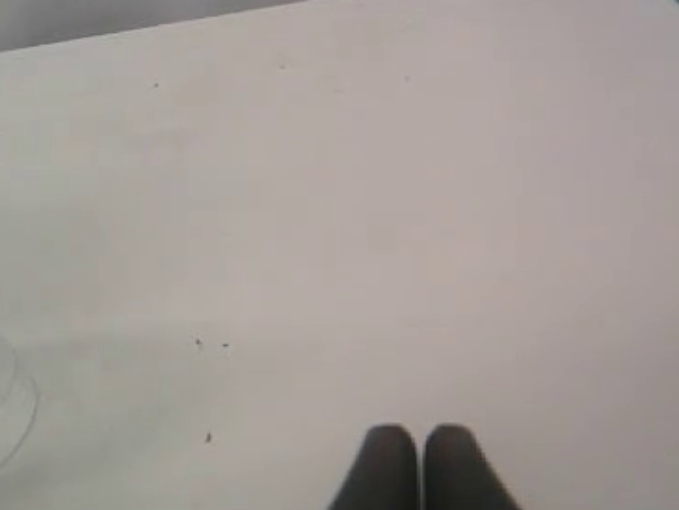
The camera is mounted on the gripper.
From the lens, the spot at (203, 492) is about 0.334 m away.
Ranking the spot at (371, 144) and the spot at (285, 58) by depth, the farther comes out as the spot at (285, 58).
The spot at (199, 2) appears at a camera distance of 0.753 m.
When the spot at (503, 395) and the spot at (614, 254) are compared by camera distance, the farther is the spot at (614, 254).
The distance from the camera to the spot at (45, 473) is 0.353 m.
